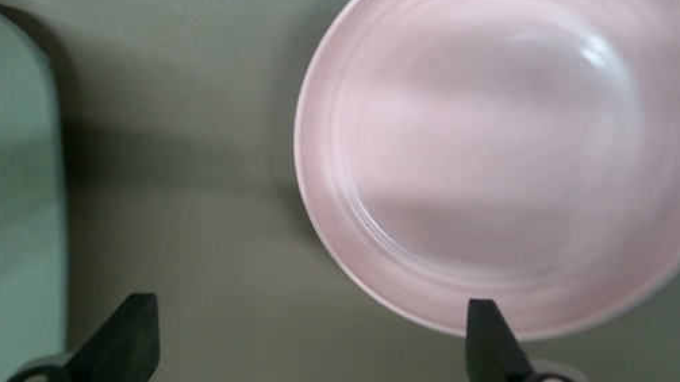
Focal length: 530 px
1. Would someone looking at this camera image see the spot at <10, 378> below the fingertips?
yes
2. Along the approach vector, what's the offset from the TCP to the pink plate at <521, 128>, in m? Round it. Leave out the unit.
0.10
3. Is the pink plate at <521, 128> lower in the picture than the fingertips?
no
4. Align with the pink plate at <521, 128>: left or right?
right
